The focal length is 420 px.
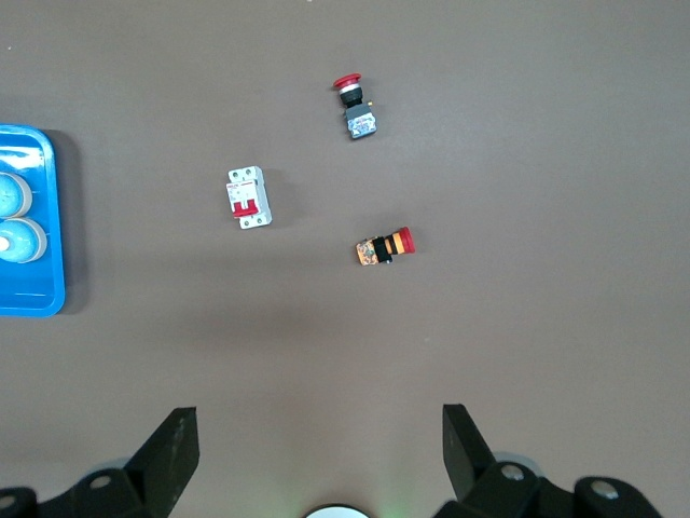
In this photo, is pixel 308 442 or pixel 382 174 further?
pixel 308 442

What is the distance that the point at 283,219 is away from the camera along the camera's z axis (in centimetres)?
59.3

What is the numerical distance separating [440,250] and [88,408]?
594 mm

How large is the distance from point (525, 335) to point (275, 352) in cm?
37.5

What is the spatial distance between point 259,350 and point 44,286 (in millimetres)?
329

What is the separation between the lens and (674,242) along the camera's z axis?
1.941 ft

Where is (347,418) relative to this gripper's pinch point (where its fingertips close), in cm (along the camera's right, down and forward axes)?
(1.1, 18.4, 48.2)

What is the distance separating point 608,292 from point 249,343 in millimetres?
535

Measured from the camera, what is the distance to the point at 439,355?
0.626 m

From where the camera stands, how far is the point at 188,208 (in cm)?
59.1

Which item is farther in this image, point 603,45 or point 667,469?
point 667,469

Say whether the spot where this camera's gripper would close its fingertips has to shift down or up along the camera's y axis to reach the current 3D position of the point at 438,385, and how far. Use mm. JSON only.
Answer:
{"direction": "down", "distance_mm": 131}

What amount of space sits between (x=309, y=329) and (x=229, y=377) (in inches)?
5.78

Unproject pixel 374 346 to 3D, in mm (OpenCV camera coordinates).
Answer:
(41, 129, 625)

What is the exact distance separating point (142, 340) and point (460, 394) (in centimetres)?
49.0

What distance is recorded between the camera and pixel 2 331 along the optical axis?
62.7 centimetres

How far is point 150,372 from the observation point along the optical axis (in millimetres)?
636

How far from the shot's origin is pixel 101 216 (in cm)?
59.4

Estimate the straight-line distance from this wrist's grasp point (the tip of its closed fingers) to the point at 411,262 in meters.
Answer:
0.453

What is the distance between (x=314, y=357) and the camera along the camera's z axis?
2.064ft

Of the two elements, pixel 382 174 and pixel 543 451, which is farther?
pixel 543 451

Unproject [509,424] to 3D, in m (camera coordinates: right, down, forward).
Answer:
(0.252, 0.255, 0.645)

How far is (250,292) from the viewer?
0.612 metres

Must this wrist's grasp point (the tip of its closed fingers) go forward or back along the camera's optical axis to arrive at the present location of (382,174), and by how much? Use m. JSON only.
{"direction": "forward", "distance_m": 0.416}

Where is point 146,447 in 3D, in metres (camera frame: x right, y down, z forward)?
(-0.058, 0.054, 0.120)
